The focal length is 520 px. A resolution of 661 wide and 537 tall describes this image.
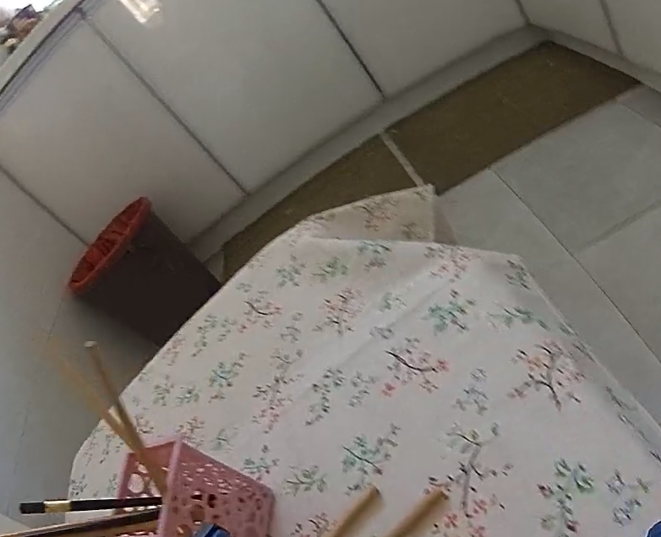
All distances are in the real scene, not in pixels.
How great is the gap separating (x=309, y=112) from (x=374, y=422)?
98.3 cm

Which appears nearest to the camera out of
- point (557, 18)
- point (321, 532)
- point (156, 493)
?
point (321, 532)

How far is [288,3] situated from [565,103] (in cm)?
62.5

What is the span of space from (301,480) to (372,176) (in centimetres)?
88.5

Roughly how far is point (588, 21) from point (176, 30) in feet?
2.748

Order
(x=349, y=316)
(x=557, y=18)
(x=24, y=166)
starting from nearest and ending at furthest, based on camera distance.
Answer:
(x=349, y=316), (x=557, y=18), (x=24, y=166)

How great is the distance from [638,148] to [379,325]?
0.629 m

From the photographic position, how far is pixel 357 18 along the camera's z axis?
3.586 ft

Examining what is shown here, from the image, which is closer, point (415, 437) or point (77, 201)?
point (415, 437)

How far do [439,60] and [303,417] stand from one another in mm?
1034

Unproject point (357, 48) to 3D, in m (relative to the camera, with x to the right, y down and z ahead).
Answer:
(0.040, -0.515, 1.138)

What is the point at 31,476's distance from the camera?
725 millimetres

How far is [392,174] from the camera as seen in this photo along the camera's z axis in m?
1.129

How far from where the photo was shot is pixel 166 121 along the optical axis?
1.154 metres

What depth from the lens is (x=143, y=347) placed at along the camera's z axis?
1243 millimetres

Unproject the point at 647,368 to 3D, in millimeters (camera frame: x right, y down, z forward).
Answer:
(365, 105, 515)

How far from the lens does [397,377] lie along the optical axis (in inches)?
15.03

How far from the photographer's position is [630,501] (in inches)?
8.65

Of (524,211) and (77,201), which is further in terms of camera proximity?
(77,201)

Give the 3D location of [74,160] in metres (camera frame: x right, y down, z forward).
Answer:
(-0.628, -0.288, 1.149)

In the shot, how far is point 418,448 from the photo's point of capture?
0.328 meters

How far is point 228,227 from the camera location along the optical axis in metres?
1.358

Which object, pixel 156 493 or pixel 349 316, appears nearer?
pixel 156 493
